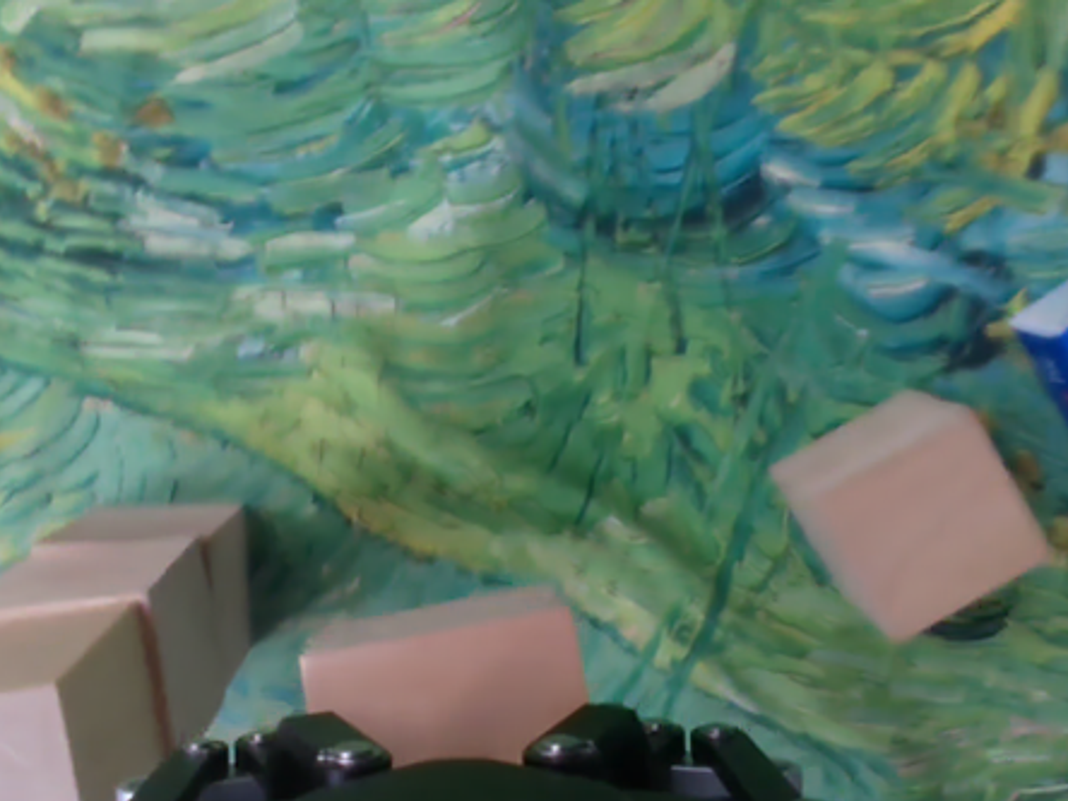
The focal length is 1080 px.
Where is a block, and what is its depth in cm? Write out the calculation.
Location: (927, 537)
Endpoints: (860, 419), (965, 605)
Size in the image = sqrt((965 - 860)**2 + (605 - 419)**2) = 214 px
Real size ~ 7.6 cm
Depth = focal length * real size / size in the image = 1080 * 7.6 / 214 = 38.4 cm
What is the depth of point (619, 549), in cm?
42.5
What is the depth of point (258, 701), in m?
0.438
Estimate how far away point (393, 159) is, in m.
0.407
